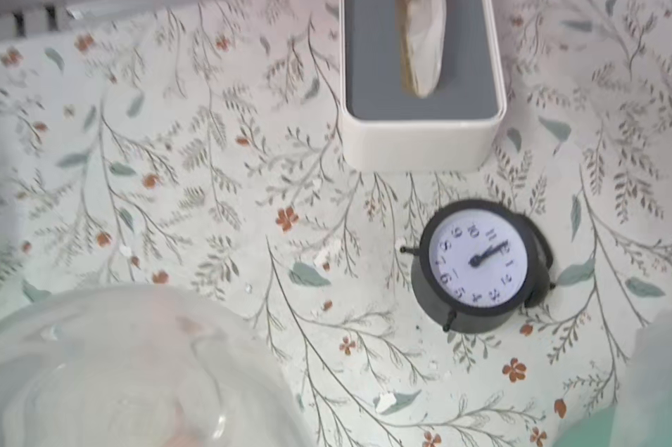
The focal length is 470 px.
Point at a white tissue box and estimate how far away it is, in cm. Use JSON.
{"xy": [403, 132], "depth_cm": 34.9}
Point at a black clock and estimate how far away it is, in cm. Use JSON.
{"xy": [483, 255], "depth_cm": 34.5}
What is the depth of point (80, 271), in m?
0.36
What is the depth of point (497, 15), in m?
0.46
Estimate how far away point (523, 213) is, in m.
0.39
